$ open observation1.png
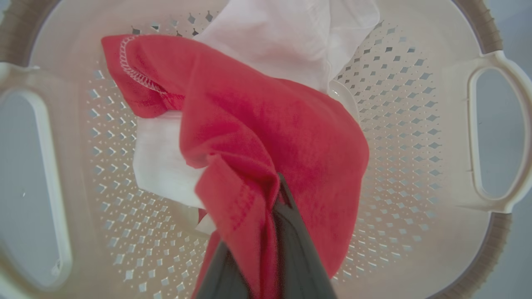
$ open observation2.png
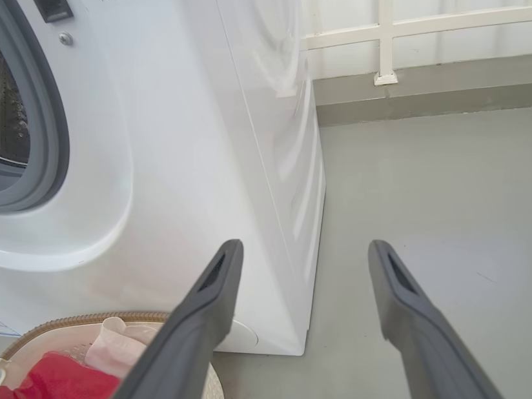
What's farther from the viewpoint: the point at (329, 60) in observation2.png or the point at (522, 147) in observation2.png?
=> the point at (329, 60) in observation2.png
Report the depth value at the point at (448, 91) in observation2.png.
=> 0.891m
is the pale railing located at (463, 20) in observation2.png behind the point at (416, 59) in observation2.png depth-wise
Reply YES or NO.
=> NO
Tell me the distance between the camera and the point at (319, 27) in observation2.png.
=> 1.004m
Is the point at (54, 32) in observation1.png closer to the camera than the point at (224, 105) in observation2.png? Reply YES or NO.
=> YES
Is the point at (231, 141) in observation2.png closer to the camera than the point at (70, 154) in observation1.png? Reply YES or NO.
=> NO
